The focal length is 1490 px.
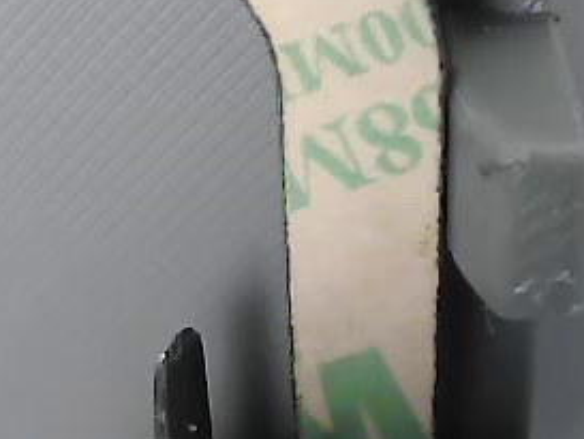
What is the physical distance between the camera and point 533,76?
9.8 centimetres

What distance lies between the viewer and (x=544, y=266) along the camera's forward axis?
0.306ft

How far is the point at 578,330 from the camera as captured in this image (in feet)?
0.597

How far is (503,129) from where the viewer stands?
0.091 meters
